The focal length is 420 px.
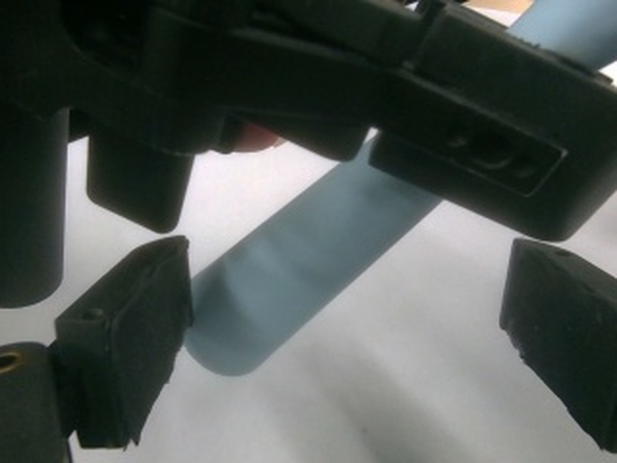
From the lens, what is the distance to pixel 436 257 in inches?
7.65

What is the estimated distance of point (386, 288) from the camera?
7.35 inches

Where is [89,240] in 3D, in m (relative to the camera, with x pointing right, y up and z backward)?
(-0.133, -0.005, -0.254)

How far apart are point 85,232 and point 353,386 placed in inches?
7.75

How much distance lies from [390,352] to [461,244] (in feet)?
0.219

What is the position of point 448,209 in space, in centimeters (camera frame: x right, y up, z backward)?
(7.2, 1.1, -21.7)

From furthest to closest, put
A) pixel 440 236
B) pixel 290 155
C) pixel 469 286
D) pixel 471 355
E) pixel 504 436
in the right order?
pixel 290 155 > pixel 440 236 > pixel 469 286 > pixel 471 355 > pixel 504 436

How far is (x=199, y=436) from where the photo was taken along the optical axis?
153 millimetres

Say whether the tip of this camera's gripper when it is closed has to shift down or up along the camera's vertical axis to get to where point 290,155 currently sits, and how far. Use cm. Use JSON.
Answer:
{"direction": "up", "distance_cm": 5.8}

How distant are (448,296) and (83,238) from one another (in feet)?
0.704

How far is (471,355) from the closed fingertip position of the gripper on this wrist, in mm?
79

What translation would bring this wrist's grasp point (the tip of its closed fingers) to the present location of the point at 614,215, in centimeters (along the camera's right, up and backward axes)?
(13.3, 1.4, -8.1)

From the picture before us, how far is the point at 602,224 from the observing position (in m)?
0.191

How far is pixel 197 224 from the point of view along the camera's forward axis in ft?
0.806

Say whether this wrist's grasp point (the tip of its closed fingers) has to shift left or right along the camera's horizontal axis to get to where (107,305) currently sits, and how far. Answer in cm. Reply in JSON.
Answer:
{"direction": "left", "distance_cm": 4.1}

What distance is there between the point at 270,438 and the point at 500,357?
8.8 cm

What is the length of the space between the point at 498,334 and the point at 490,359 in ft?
0.039

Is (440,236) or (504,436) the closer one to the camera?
(504,436)

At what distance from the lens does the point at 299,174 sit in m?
0.264

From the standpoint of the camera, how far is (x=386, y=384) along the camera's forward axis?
0.154m

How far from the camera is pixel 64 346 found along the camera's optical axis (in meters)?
0.064

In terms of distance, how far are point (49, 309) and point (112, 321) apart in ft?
0.614

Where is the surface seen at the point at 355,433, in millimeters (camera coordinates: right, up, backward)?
(16, -69, -144)

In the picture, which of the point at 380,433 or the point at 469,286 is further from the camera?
the point at 469,286

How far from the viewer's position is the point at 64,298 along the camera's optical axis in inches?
8.71

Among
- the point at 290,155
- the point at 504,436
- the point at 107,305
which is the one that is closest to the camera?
the point at 107,305

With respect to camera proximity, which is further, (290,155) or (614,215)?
(290,155)
